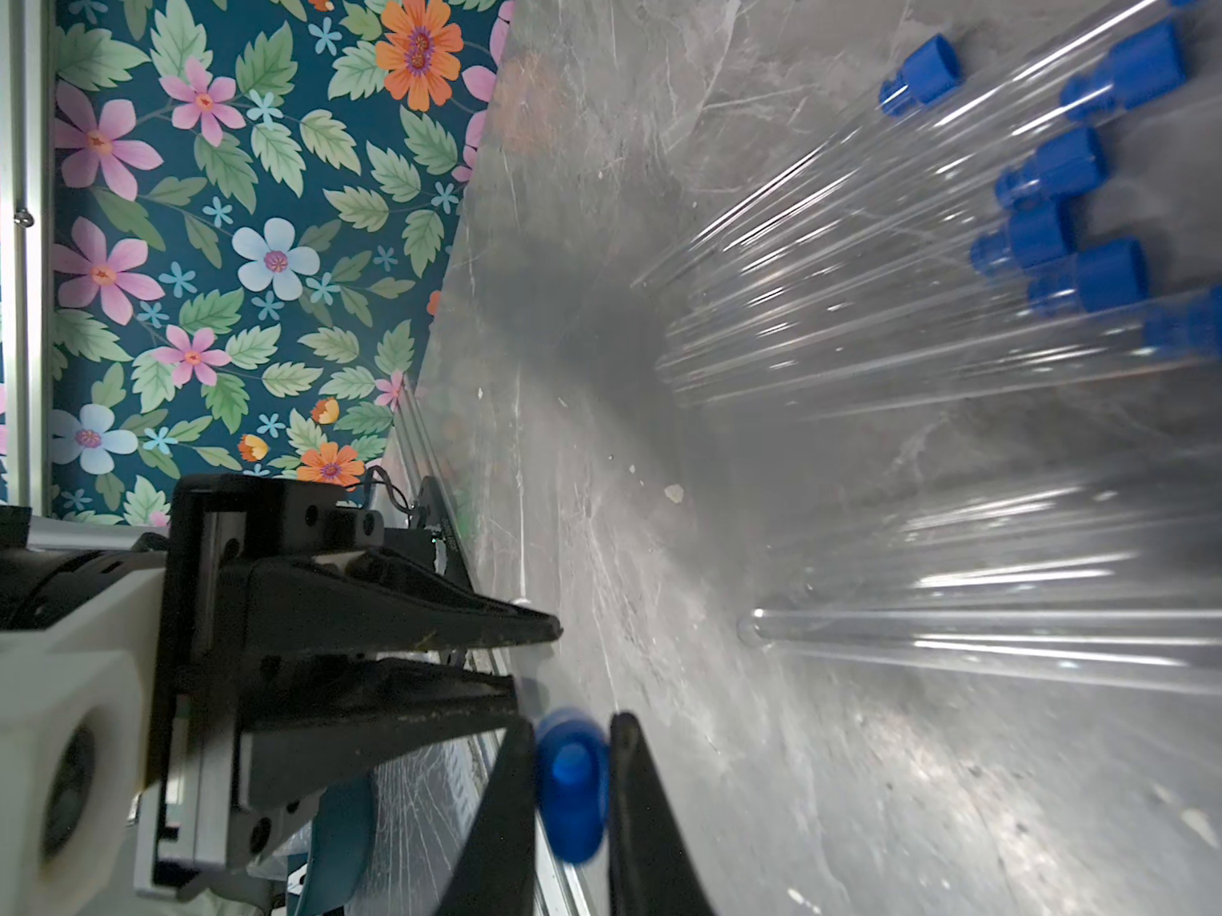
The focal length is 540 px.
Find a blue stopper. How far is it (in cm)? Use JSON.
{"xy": [1137, 74], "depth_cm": 12.7}
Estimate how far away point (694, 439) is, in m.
0.251
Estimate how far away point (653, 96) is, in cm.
31.4
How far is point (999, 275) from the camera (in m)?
0.155
